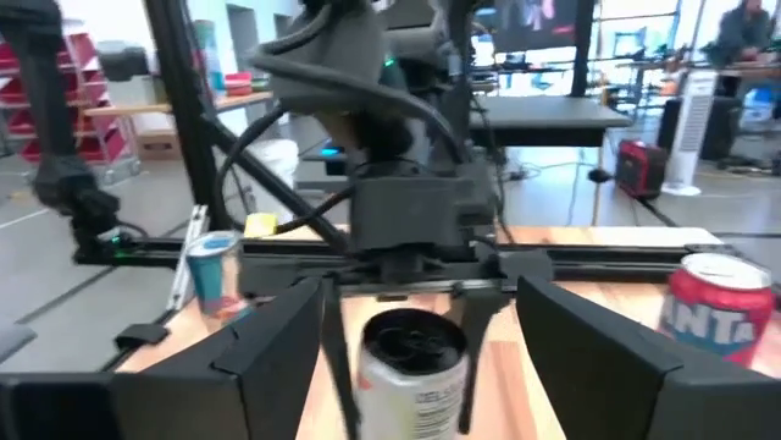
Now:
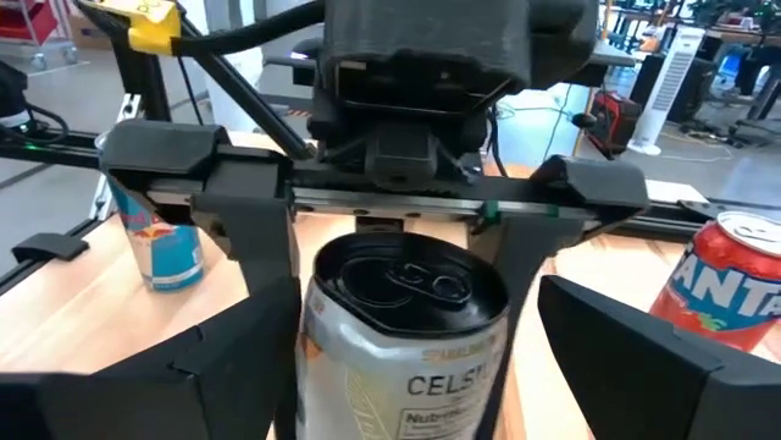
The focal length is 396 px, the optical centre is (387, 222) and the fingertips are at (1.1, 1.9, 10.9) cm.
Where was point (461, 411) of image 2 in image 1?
[446, 409]
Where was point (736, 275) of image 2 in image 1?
[705, 309]
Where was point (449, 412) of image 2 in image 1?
[439, 410]
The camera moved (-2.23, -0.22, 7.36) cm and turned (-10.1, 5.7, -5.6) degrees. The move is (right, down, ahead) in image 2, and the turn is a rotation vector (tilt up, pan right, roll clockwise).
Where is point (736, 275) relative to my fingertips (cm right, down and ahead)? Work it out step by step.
Match in image 1: (705, 309)
Lens distortion: small
Without the rotation = (705, 309) rotated by (10.1, -5.7, 5.6) degrees = (632, 260)
Disparity in x = 632 - 736 = -104 px
Pixels from centre = 632 - 387 = 245 px
Depth = (focal length · move right - pixels from centre · move ahead) / disparity = (396 · (-2.23) - 245 · 7.36) / (-104) = (-883.08 - 1803.2) / (-104) = -2686.28 / (-104) = 25.8 cm
Right of the camera ≈ 23.1 cm
Down from the camera ≈ 3.5 cm
From the fingertips = (right, down, depth) - fingertips = (23.1, 3.5, 25.8) - (1.1, 1.9, 10.9) = (22.0, 1.6, 14.9) cm
Between the fingers? no
